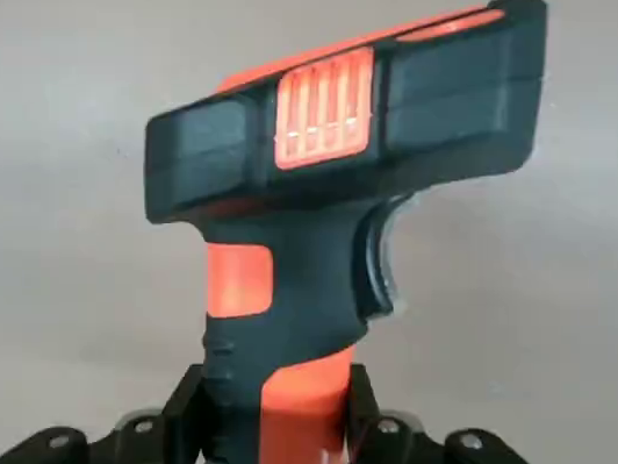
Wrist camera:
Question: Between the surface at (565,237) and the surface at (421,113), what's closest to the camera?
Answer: surface at (421,113)

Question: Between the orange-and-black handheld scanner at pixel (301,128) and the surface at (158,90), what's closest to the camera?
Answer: orange-and-black handheld scanner at pixel (301,128)

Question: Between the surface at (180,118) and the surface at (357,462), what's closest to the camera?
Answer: surface at (357,462)

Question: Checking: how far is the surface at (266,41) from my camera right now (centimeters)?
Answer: 35.9

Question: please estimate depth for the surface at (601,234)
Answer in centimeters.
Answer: 38.8

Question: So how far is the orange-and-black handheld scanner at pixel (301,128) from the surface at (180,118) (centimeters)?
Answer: 3.8

